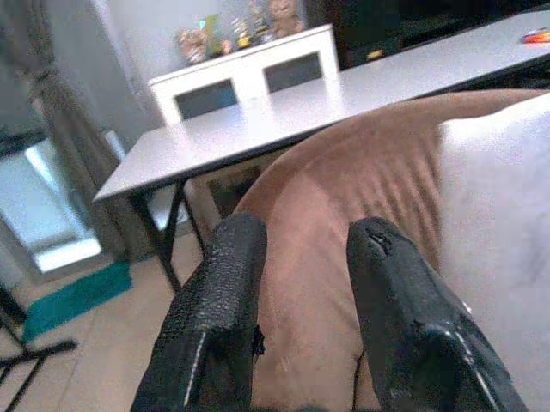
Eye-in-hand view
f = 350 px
[request] Measure how far the point at (x=504, y=91) and the brown backrest @ (x=344, y=180) are from each other. [meters]
[reply] around 0.365 m
[request] Looking at this photo, what's the depth of the brown backrest @ (x=344, y=180)? [meters]
[reply] around 0.626 m
[request] Quick one: depth of the point at (x=397, y=399)? [meters]
[reply] around 0.065 m
